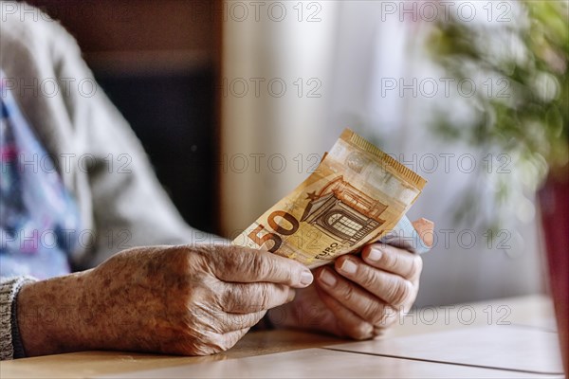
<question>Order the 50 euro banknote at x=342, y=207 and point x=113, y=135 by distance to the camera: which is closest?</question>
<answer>the 50 euro banknote at x=342, y=207</answer>
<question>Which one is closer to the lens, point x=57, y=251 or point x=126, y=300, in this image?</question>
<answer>point x=126, y=300</answer>
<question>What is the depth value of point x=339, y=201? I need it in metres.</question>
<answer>0.687 meters</answer>
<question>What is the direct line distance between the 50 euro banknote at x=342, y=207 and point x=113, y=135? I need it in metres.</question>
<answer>0.303 meters</answer>
